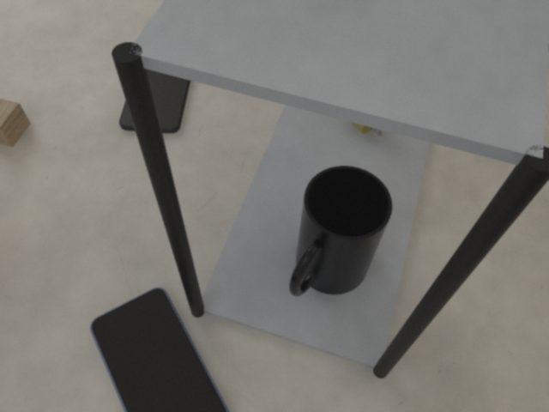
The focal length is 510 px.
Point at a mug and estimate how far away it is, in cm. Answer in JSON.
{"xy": [343, 214], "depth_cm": 50.7}
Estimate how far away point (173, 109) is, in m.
0.626
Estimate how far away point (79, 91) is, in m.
0.650
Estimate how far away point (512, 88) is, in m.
0.222
